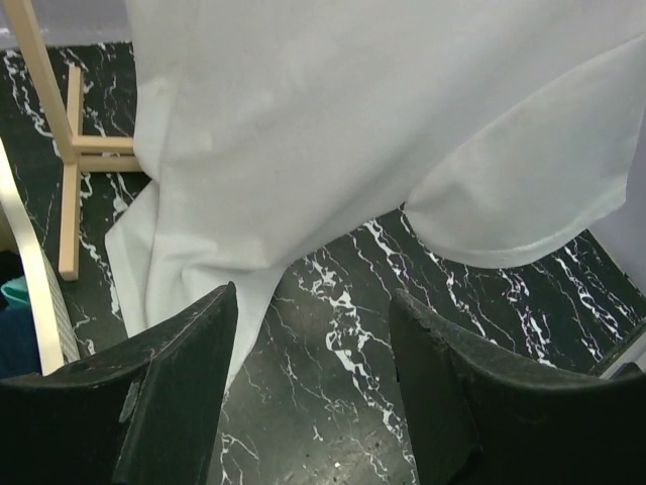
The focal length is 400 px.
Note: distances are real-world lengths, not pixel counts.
Could you work out the distance between point (538, 281) and point (128, 75)?
655 mm
In the actual world, point (597, 235) is how far from point (83, 124)?
816 mm
Which one is more distant from the lens: point (16, 107) or point (597, 235)?
point (597, 235)
In this picture, how far from the camera is point (83, 124)?
472 mm
Is it point (128, 75) or point (97, 240) that's farther from the camera?
point (128, 75)
Find the depth of point (538, 281).
592 mm
Depth to point (101, 202), please.
435 mm
